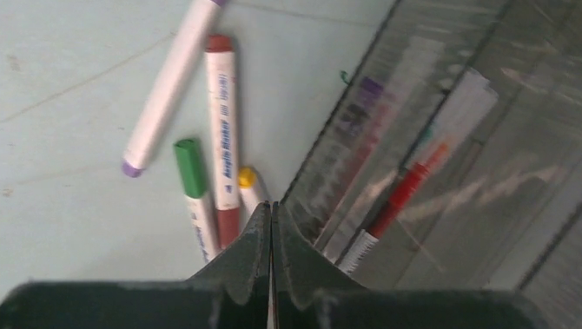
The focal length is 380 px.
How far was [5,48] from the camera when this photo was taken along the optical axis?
0.485ft

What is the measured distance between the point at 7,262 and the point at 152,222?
7.5 centimetres

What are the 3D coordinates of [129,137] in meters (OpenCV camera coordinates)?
(-0.080, -0.013, 0.183)

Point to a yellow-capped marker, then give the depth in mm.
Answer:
(249, 179), 210 mm

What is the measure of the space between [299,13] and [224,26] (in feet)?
0.13

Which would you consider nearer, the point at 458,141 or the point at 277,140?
the point at 458,141

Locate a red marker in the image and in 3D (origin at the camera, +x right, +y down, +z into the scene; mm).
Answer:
[222,132], at (-35, -16, 188)

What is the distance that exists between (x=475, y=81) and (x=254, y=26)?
10.3 cm

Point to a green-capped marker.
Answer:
[195,193]

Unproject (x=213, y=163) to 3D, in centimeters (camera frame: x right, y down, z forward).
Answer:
(-4.3, 0.0, 20.3)

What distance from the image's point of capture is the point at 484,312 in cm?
3.3

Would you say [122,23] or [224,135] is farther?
[224,135]

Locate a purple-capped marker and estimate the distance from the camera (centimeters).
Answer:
(173, 88), 17.4 centimeters

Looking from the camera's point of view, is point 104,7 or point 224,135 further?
point 224,135

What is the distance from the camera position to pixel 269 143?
21.4cm

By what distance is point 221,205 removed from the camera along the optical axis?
0.676ft

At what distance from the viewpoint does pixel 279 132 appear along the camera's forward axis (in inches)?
8.39

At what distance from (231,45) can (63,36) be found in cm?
7.3

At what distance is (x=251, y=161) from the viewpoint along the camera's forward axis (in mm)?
214

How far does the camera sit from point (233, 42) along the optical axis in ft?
0.60

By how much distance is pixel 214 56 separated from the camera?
0.558 ft
